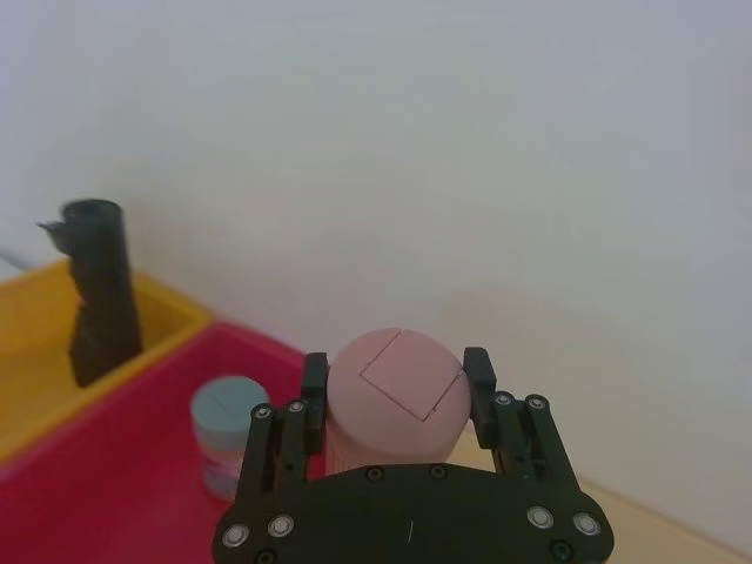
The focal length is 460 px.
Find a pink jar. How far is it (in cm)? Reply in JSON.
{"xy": [394, 405], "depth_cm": 15.5}
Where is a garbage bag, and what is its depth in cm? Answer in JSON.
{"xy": [100, 300], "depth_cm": 35.7}
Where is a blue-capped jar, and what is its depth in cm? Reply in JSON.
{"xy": [229, 429], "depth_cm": 29.1}
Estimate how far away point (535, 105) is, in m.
0.226
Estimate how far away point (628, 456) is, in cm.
29.6
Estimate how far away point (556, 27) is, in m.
0.206
